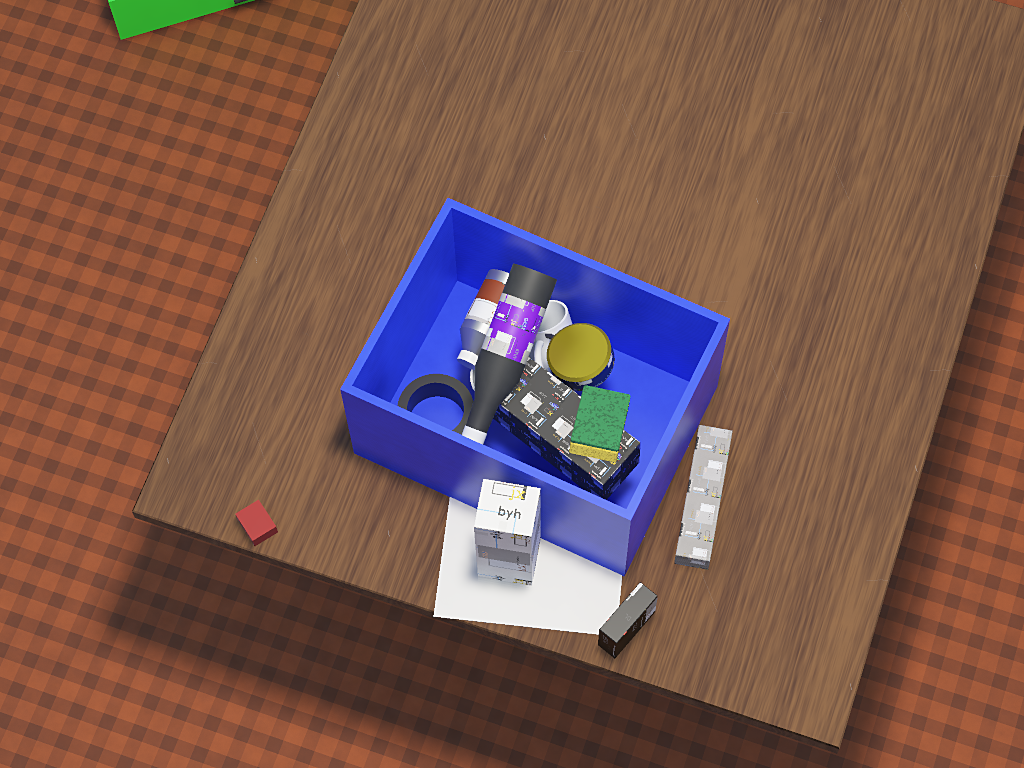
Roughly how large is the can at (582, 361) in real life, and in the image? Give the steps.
True size ~ 8.9 cm
Endpoints: (568, 325), (592, 386)
Size in the image = sqrt((592 - 568)**2 + (386 - 325)**2) = 66 px
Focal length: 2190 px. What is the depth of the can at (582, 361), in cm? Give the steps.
Distance from the camera = focal length * true size / size in the image = 2190 * 8.9 / 66 = 295.3 cm
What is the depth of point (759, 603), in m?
2.849
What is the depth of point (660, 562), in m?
2.872
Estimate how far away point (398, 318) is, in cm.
281.6
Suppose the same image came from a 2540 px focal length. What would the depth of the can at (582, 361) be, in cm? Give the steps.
Distance from the camera = focal length * true size / size in the image = 2540 * 8.9 / 66 = 342.5 cm
